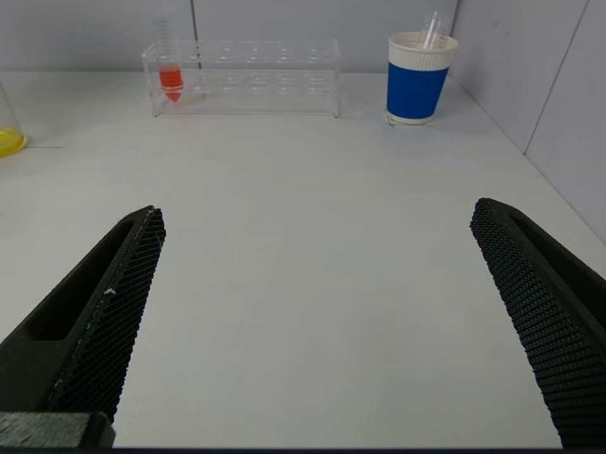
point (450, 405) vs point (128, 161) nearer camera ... point (450, 405)
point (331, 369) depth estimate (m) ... 0.242
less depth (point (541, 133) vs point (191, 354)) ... point (191, 354)
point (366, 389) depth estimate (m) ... 0.233
